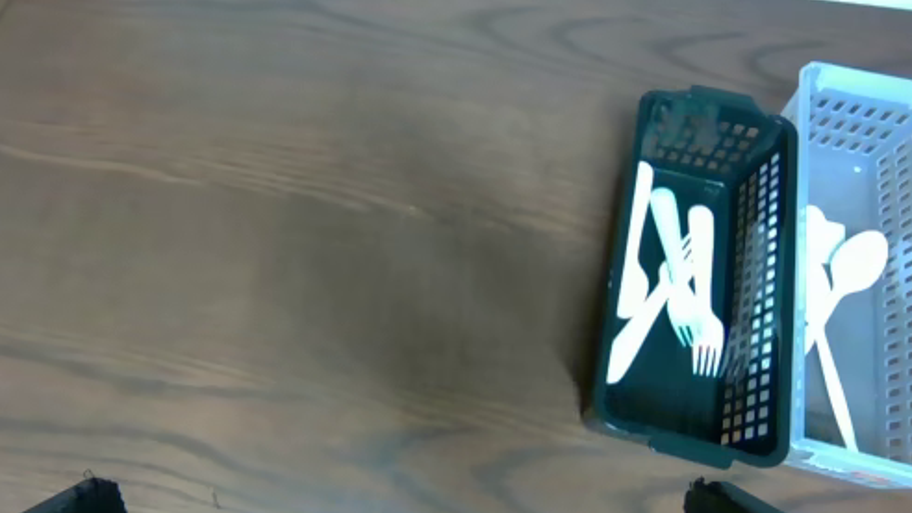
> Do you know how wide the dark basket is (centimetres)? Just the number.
13.0
